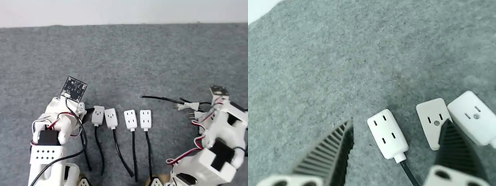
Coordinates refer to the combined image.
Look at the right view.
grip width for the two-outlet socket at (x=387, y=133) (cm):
2.9
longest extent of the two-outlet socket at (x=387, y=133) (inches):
2.1
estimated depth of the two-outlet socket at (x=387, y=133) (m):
0.182
